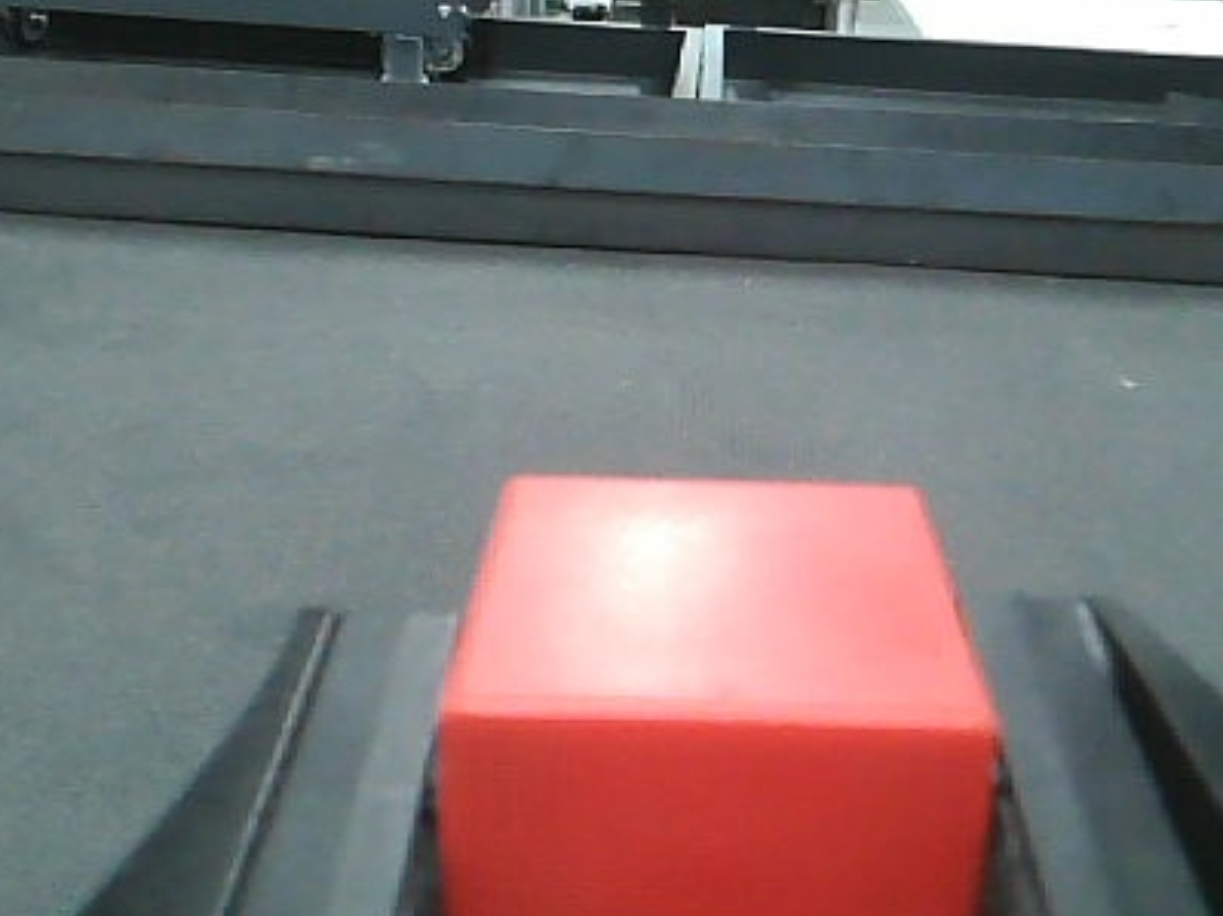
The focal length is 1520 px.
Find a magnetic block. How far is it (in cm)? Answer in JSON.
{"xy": [715, 739], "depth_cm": 8.7}
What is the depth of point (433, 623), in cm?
9.9
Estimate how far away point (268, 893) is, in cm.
8.0
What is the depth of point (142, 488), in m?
0.652
